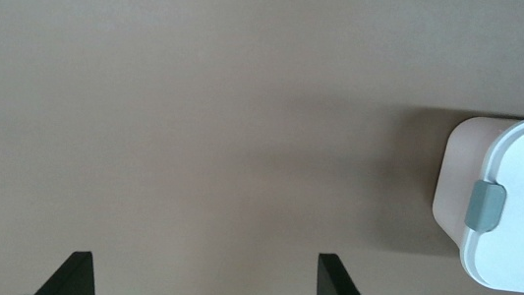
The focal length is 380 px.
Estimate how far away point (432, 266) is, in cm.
67.7
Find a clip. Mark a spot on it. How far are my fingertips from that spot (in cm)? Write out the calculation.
Where the fingertips would meet: at (205, 274), depth ≈ 16.4 cm
Clip: at (486, 206), depth ≈ 47.3 cm
Ahead = object depth − fingertip depth = 47.3 − 16.4 = 30.9 cm
Right of the fingertips ≈ 33.2 cm
Down from the fingertips ≈ 3.4 cm
Straight-line distance = √(ahead² + right² + down²) = √(30.9² + 33.2² + 3.4²) = 45.5 cm
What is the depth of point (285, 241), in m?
0.667
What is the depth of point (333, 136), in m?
0.623
